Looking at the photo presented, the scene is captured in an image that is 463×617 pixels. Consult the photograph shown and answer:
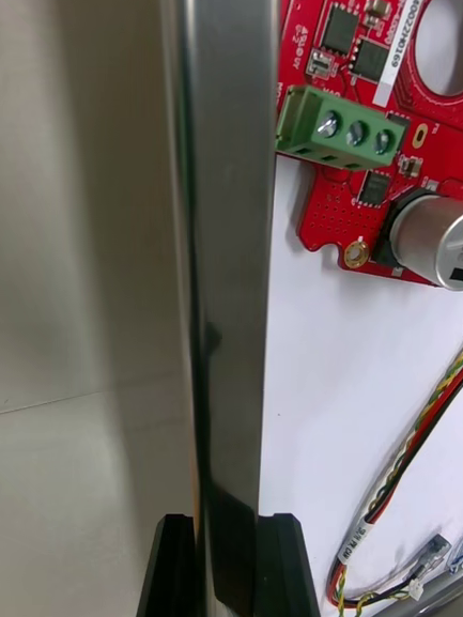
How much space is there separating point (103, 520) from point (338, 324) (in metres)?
0.09

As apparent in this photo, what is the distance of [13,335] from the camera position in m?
0.09

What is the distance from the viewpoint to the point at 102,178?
0.08m

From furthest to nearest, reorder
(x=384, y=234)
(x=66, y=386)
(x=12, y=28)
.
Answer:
1. (x=384, y=234)
2. (x=66, y=386)
3. (x=12, y=28)

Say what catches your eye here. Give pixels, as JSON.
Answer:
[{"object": "circuit board", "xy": [380, 173]}, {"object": "metal tray", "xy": [234, 248]}]

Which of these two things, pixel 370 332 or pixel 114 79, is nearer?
pixel 114 79

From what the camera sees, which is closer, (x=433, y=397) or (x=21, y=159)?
(x=21, y=159)

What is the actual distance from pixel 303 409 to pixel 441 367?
0.06 meters

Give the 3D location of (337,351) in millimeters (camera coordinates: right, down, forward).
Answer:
(36, 15, 142)

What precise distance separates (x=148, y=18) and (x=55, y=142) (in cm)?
2.7

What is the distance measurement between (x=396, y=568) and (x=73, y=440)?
0.771ft

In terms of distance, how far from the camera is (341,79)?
0.10 meters

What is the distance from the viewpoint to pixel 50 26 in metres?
0.07

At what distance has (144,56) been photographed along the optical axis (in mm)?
76

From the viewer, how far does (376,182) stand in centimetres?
11.2

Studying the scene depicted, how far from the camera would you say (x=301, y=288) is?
12.4cm

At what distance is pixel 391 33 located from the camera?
0.313ft

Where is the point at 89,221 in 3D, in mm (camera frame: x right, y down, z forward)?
(-28, -17, 84)
